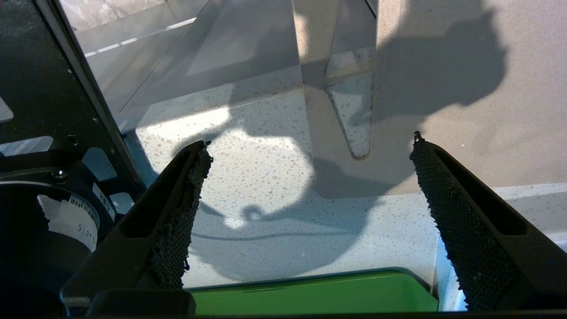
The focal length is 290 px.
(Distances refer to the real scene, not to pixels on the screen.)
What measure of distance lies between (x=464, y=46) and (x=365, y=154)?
0.101m

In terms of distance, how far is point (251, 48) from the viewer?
352 mm

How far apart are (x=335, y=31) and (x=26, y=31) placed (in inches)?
6.98

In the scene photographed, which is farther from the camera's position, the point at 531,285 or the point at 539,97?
the point at 539,97

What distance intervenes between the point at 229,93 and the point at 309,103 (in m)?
0.070

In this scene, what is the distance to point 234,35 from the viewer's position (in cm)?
41.0

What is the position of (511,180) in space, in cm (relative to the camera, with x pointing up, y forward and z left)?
(-1.6, 23.8, -19.2)

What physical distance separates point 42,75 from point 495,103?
0.291m

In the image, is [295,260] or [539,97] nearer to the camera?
[539,97]

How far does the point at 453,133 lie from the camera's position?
0.686ft

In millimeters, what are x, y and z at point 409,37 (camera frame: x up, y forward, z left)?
(73, 165, -73)

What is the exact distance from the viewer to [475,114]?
7.74 inches

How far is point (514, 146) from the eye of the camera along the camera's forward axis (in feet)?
0.702

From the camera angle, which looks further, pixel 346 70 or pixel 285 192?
pixel 285 192

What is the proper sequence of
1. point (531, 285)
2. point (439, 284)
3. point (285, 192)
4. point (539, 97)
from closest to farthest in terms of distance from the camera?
1. point (531, 285)
2. point (539, 97)
3. point (285, 192)
4. point (439, 284)

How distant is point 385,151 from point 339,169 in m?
0.041

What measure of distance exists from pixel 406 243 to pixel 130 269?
317mm

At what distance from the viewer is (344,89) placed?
0.645 ft

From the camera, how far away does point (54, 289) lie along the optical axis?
0.159 meters

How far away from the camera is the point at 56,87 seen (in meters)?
0.174

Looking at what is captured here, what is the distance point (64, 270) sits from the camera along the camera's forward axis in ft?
0.550

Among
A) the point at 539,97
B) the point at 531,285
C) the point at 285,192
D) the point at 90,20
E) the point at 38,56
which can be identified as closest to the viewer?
the point at 531,285

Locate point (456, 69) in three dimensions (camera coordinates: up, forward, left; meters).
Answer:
(0.058, 0.176, -0.107)
